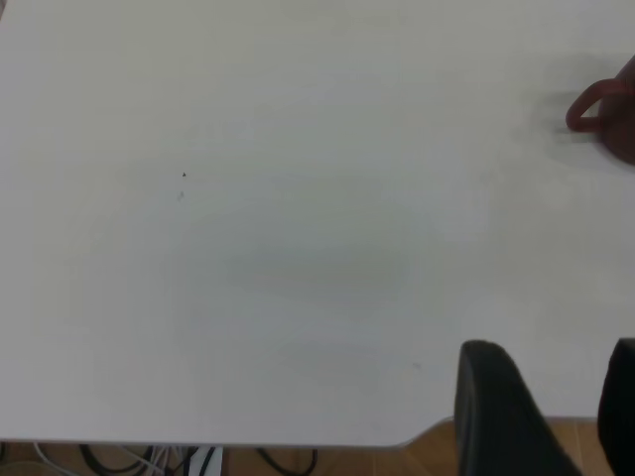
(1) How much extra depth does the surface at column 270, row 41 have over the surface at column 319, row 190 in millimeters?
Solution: 85 mm
